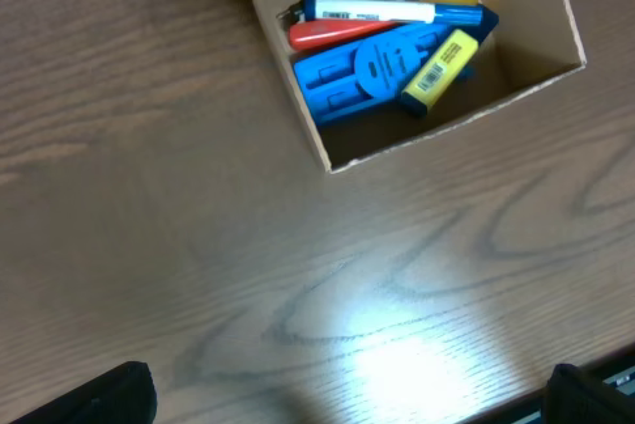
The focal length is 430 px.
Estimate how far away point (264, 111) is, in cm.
36.4
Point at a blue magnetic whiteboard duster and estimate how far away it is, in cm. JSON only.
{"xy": [352, 77], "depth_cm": 34.2}
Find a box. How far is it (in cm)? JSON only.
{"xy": [529, 54], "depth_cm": 33.5}
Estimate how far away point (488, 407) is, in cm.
42.1
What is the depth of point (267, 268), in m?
0.382
